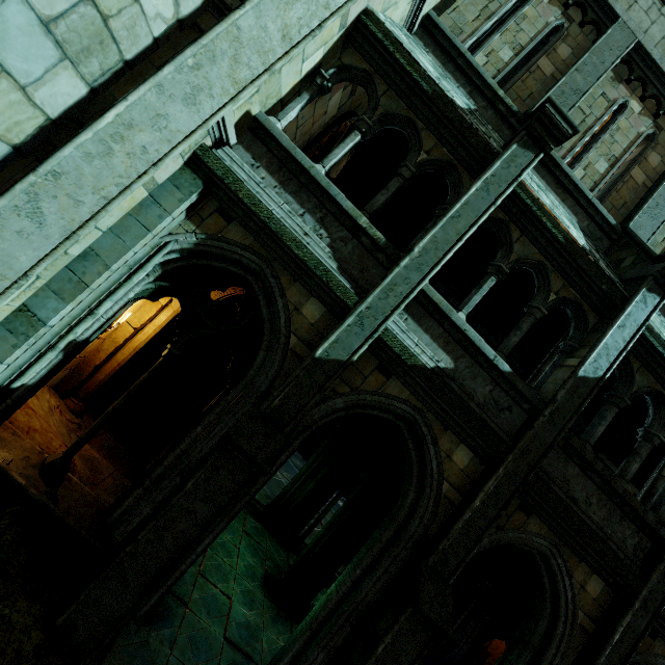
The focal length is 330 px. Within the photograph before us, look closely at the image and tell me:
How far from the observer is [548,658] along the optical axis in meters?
5.30

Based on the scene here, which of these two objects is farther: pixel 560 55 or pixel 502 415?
pixel 560 55

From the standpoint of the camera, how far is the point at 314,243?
4.75 meters

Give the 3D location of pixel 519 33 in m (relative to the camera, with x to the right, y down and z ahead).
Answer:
(4.01, -6.43, 7.15)

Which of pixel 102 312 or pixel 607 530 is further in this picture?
pixel 607 530

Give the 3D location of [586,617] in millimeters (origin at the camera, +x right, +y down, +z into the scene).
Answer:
(4107, 4611, 5375)

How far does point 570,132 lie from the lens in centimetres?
502

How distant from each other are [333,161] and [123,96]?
111 inches

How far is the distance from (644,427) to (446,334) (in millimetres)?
4456

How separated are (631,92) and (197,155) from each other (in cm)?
970

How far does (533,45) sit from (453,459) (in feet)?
28.7

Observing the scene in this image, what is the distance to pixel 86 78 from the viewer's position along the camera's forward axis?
2932mm

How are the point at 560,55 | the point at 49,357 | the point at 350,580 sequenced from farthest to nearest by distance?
1. the point at 560,55
2. the point at 350,580
3. the point at 49,357

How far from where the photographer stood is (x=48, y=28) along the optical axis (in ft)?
8.09

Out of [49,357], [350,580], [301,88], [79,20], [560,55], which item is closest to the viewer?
[79,20]

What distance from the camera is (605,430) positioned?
443 inches

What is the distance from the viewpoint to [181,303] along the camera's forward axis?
4.80 meters

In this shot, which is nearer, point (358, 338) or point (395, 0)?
point (358, 338)

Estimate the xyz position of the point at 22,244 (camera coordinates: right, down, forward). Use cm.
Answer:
(-280, -79, 300)

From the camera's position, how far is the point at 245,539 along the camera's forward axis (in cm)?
827

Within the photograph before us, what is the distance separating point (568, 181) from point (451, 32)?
386 centimetres

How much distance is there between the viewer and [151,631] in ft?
14.8

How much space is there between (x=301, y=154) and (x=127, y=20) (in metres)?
2.30
